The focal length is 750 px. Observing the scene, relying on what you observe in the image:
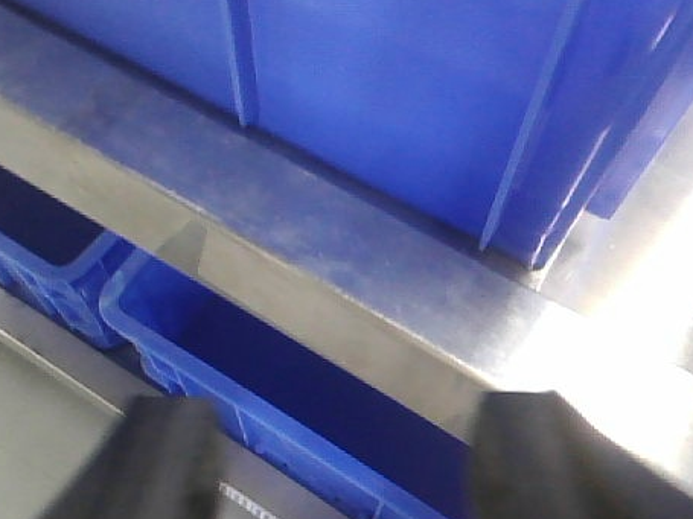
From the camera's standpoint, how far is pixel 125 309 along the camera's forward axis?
2.176 ft

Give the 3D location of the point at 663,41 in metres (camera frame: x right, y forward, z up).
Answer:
(0.075, 0.179, 0.052)

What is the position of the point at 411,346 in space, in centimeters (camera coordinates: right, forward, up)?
(2.1, 24.5, -2.8)

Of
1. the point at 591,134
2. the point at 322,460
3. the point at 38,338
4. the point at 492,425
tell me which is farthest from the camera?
the point at 38,338

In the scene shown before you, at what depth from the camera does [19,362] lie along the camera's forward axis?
1028 millimetres

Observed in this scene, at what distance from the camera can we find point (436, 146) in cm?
24.0

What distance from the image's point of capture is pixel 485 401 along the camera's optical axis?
112 mm

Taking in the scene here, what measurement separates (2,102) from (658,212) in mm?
256

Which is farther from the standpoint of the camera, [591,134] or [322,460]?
[322,460]

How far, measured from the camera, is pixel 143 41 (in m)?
0.292

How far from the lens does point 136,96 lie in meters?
0.286

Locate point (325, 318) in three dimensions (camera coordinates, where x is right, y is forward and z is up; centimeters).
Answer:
(-0.7, 26.6, -2.1)

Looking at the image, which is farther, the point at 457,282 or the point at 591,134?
the point at 457,282

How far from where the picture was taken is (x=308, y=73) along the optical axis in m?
0.248

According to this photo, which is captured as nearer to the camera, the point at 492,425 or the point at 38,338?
the point at 492,425

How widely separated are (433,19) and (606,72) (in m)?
0.047

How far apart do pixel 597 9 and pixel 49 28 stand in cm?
23.8

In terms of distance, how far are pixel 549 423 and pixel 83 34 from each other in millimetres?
275

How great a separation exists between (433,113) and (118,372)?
0.728 m

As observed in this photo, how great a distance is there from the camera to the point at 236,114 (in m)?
0.290

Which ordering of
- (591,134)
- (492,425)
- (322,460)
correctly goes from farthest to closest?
(322,460) > (591,134) > (492,425)

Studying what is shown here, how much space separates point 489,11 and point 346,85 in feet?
0.209

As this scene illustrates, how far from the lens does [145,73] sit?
12.08 inches
